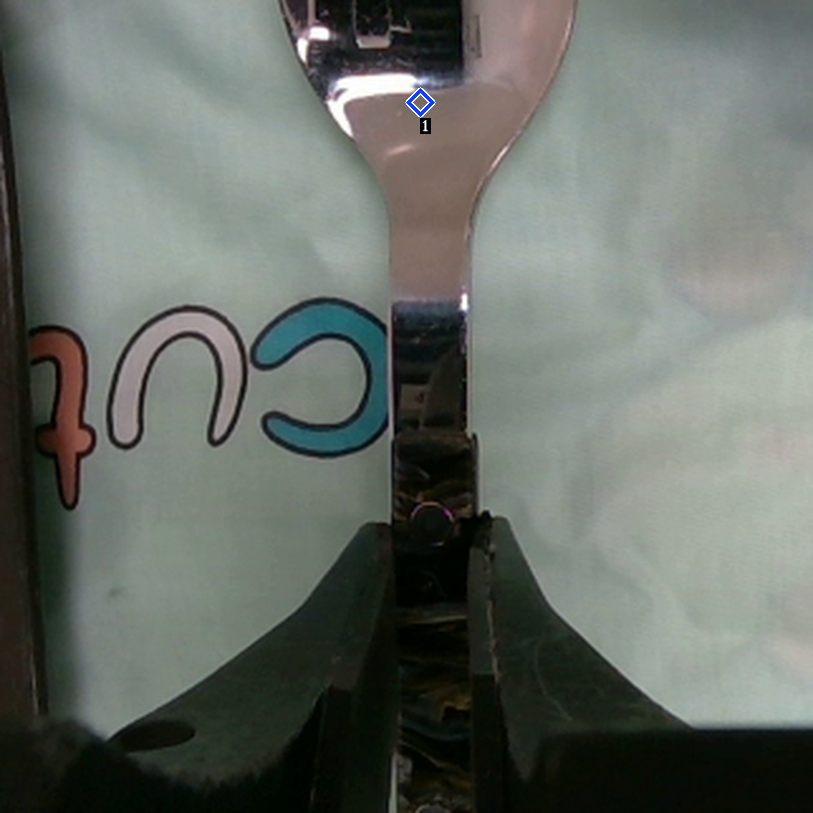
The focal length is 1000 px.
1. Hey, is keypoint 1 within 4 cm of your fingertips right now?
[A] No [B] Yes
[A] No
